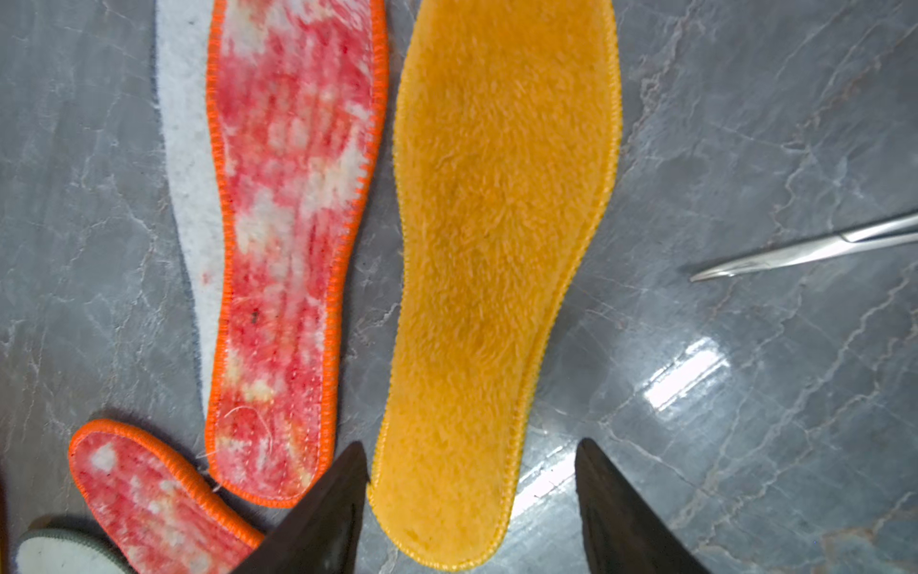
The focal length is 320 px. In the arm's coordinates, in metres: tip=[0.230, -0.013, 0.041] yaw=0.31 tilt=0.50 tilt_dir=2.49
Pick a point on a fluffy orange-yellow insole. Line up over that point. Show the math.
Fluffy orange-yellow insole: at (496, 224)
Where the gripper would land: (489, 418)
Gap right in the picture: about 0.002 m
Gap up in the picture: about 0.068 m
Picture right, in the arm's axes = (cos(yaw), sin(yaw)) = (cos(0.31), sin(0.31)) = (0.952, 0.305)
Picture up, in the arm's axes = (-sin(yaw), cos(yaw)) = (-0.305, 0.952)
Move = gap right * picture right + gap up * picture up = 0.002 * (0.952, 0.305) + 0.068 * (-0.305, 0.952) = (-0.019, 0.065) m
Goal = tip + move = (0.230, -0.013) + (-0.019, 0.065) = (0.211, 0.052) m
Length of the move = sqrt((-0.019)^2 + 0.065^2) = 0.068 m
Lined up before moving (within 0.02 m)? 0.068 >= 0.02, so no
